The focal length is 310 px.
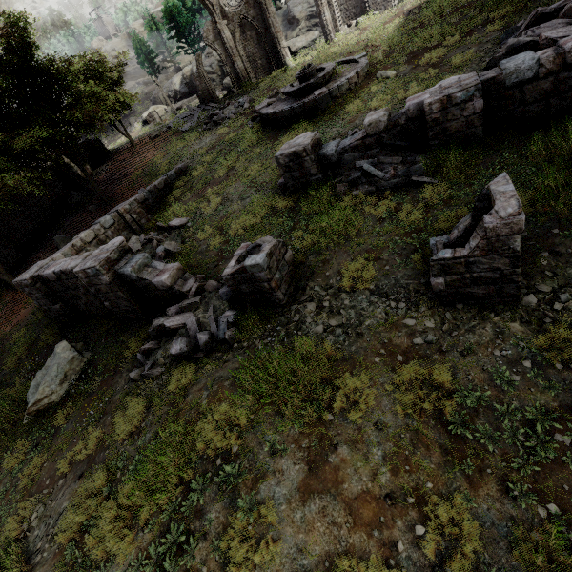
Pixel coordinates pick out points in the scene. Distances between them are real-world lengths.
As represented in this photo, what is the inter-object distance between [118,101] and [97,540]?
32.3 m

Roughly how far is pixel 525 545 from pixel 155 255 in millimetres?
12783

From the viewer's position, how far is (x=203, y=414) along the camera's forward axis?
5651 mm

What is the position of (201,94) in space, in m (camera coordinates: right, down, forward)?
(-7.59, -17.23, 27.32)

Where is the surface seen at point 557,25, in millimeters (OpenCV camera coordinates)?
(7541, -7248, 8332)

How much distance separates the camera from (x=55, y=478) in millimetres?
7518

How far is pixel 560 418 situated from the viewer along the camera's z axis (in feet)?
14.0

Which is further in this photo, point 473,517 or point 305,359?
point 305,359

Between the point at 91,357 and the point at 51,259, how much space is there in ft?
14.9

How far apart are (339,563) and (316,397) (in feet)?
6.89

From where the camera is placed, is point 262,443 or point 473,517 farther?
point 262,443

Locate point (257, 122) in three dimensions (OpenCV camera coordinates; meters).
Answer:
(-1.65, -9.66, 17.89)

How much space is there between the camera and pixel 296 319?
7.01 m

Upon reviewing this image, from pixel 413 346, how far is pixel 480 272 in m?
1.72

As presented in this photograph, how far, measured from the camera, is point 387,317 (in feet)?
20.3

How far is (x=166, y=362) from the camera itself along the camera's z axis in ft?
25.8

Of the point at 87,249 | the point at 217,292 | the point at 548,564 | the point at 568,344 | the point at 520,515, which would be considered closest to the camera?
the point at 548,564

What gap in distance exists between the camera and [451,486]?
427 cm

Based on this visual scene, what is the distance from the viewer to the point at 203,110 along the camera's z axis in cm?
2562

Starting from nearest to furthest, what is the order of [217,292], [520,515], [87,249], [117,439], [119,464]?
[520,515] < [119,464] < [117,439] < [217,292] < [87,249]

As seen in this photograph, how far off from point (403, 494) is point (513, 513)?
1.30 meters

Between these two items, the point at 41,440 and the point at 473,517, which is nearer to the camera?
the point at 473,517

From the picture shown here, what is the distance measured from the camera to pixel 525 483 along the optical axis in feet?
13.1
